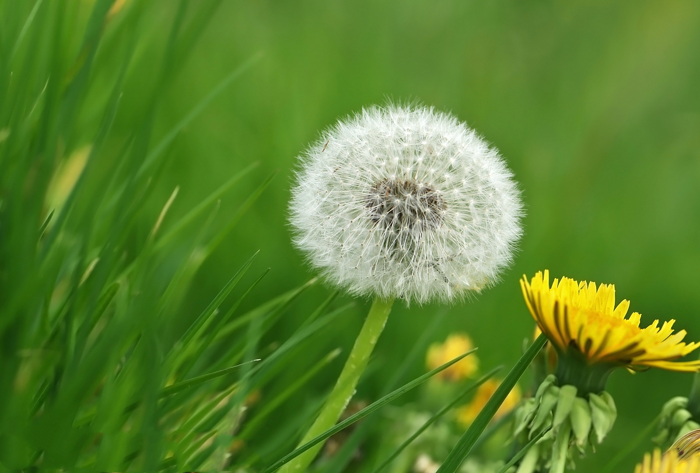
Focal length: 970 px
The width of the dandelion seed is 4.6 centimetres.
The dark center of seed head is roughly 1.6 centimetres across.
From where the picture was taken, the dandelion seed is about 19.3 centimetres away.
